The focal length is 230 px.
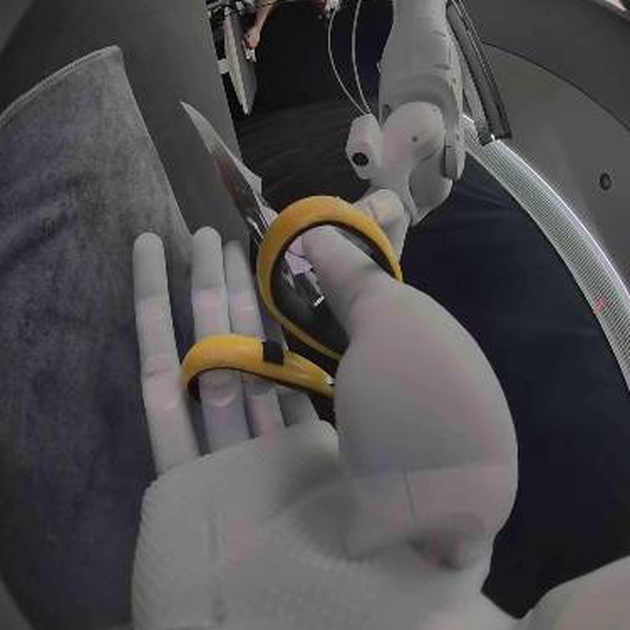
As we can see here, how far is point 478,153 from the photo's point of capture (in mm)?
1302

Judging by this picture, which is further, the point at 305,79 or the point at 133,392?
the point at 305,79

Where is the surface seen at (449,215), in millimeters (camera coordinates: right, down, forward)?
(753, -454, 1082)

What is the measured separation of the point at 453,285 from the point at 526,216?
88.6cm

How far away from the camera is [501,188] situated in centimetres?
117.3

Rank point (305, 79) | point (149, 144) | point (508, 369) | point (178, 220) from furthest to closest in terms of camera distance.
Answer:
1. point (305, 79)
2. point (508, 369)
3. point (178, 220)
4. point (149, 144)

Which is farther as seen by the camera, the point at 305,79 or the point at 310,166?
the point at 305,79

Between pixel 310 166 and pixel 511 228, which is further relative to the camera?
pixel 310 166

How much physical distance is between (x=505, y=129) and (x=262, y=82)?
2265 millimetres

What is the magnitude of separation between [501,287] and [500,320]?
16.5 centimetres

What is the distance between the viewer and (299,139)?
169.2 centimetres

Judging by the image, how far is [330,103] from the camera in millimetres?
2103

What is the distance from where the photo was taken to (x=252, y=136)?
189.5 centimetres

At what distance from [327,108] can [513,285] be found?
7.449ft

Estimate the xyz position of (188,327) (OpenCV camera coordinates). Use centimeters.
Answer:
(-14.1, 1.1, 23.1)

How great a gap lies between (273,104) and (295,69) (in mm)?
392

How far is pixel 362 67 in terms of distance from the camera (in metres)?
1.879

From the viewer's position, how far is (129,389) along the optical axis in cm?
12.9

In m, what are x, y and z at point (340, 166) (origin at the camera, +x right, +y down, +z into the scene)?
(0.167, -0.802, 1.392)

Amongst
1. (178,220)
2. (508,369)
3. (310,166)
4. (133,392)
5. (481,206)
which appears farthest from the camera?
(310,166)

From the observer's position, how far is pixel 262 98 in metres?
1.933

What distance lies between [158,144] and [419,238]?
109.2 cm

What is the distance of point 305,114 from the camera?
6.596 ft
